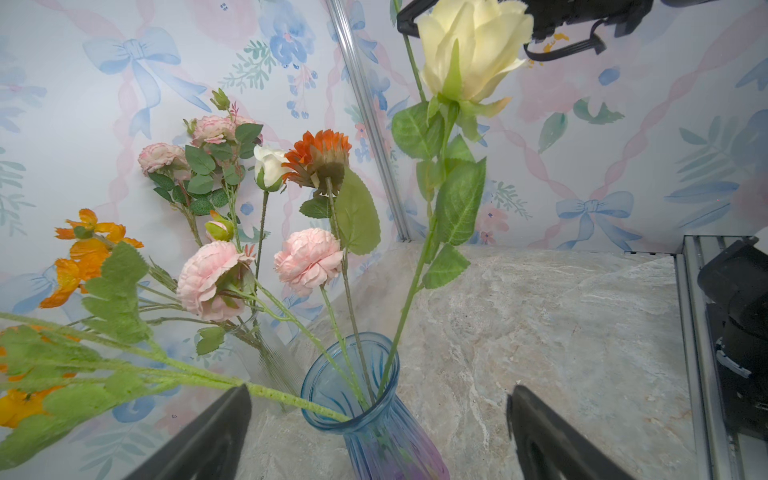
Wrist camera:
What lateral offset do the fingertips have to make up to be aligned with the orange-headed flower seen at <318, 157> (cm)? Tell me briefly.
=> It comes to 6.5 cm to the left.
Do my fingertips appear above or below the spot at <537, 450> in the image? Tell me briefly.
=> In the image, the fingertips are above the spot at <537, 450>.
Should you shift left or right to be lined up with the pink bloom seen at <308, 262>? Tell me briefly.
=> My answer: left.
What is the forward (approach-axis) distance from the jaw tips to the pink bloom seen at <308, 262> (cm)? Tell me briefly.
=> Around 18.3 cm forward.
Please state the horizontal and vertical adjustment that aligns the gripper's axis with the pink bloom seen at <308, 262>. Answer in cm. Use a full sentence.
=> Move the gripper 6.9 cm to the left and 5.3 cm down.
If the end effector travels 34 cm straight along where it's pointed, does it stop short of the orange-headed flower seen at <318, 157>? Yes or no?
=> No.
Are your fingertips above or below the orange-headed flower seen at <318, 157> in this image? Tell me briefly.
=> The fingertips appear below the orange-headed flower seen at <318, 157> in the image.
